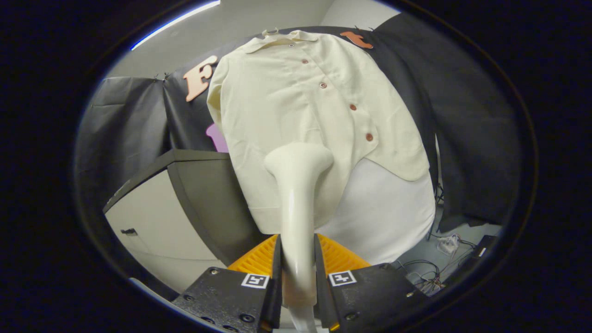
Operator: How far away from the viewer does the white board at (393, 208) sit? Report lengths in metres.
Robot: 0.251 m.
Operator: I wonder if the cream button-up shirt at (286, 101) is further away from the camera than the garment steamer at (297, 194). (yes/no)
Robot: Yes.
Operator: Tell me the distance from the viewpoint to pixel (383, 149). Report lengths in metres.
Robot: 0.262 m.
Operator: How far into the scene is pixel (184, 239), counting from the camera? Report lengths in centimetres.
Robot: 13.9 cm.
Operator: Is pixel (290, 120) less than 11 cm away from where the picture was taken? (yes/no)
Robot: No.
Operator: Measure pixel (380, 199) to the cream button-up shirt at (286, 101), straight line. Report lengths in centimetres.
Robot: 27.7 cm.
